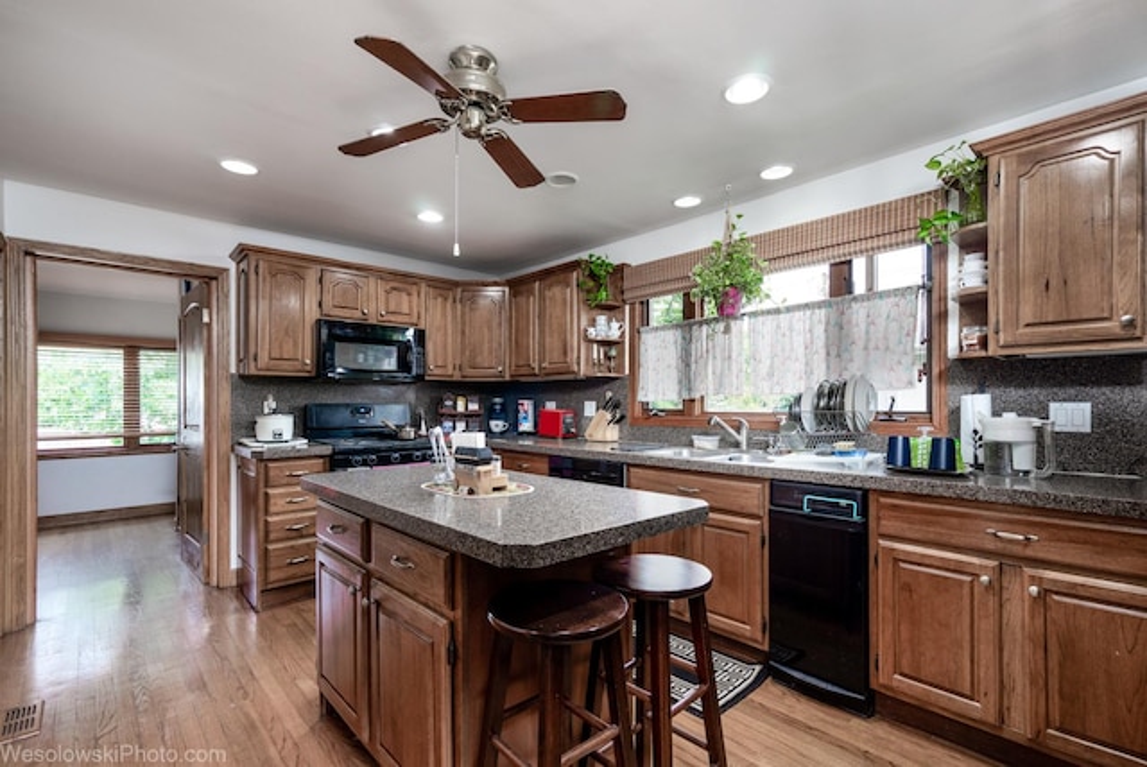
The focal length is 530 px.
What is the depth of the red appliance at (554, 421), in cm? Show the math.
Edges: (537, 423), (576, 423)
Physical size: about 30.5 cm
Apparent size = 576 - 537 = 39 px
Depth = focal length * physical size / apparent size = 530 * 30.5 / 39 = 414.5 cm
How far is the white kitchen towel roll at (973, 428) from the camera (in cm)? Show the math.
Edges: (975, 393), (975, 466)
Physical size: about 30.3 cm
Apparent size = 466 - 393 = 73 px
Depth = focal length * physical size / apparent size = 530 * 30.3 / 73 = 220.0 cm
